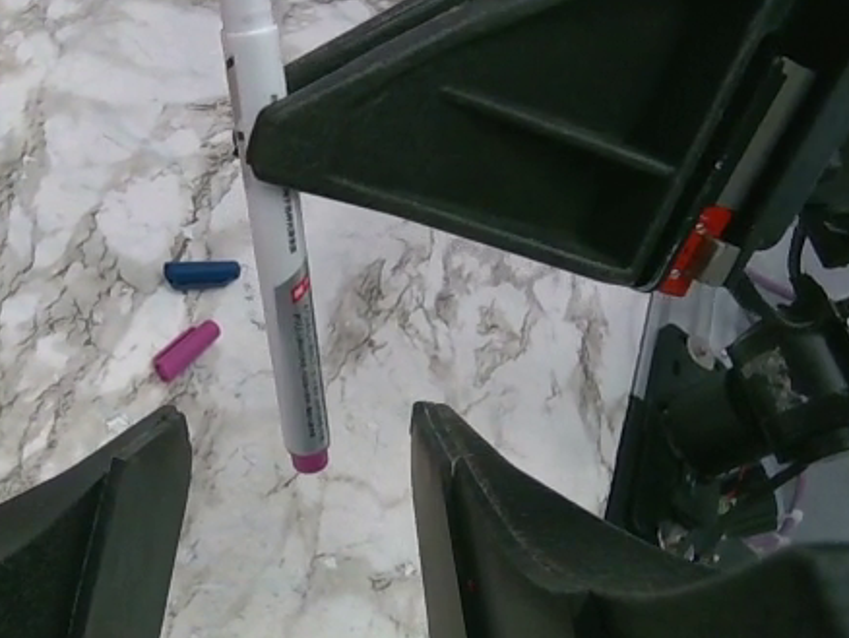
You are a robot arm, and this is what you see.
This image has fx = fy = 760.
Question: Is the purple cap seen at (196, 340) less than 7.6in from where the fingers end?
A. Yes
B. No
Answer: B. No

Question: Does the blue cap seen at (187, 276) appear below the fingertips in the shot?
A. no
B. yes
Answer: A. no

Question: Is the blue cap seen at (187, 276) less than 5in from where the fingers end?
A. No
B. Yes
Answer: A. No

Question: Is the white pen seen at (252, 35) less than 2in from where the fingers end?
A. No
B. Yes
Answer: A. No

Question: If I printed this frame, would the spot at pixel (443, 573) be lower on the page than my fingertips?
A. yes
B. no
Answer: A. yes

